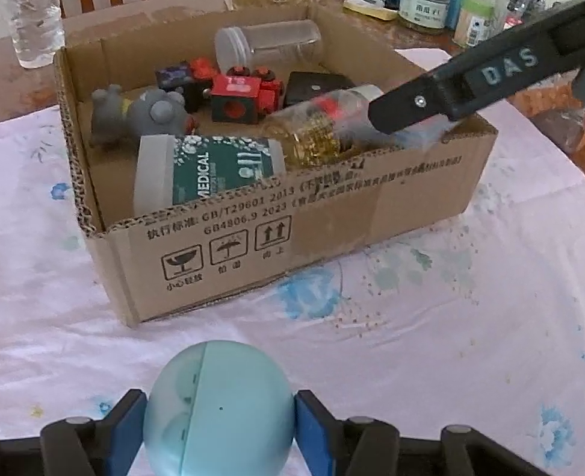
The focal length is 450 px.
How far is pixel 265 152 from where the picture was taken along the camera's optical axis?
0.250m

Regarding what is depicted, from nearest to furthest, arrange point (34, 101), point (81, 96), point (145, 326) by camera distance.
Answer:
point (145, 326) < point (81, 96) < point (34, 101)

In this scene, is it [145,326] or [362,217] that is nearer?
[145,326]

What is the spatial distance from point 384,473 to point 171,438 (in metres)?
0.072

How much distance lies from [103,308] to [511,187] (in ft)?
1.073

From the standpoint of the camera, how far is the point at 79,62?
33.0 centimetres

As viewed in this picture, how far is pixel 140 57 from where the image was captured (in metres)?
0.359

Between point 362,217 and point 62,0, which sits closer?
point 362,217

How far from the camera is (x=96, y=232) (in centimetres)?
17.3

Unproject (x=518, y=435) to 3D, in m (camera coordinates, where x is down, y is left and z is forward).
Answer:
(0.102, -0.129, 0.208)

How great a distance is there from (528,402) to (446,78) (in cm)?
18.3

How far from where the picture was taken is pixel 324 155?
278 millimetres

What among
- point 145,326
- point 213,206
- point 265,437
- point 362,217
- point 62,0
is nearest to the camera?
point 265,437

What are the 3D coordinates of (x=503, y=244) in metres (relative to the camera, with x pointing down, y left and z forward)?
(0.001, -0.155, 0.303)

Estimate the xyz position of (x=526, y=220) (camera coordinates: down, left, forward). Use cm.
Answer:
(-1.9, -18.9, 32.6)

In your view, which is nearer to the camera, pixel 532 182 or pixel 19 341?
pixel 19 341

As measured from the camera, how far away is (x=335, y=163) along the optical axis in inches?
8.48

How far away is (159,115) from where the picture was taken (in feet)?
0.907

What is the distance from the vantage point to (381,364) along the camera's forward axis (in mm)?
231

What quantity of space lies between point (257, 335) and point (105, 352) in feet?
0.268

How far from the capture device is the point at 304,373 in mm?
222

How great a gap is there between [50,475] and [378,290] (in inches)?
8.68

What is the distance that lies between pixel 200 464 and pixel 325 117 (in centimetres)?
21.9
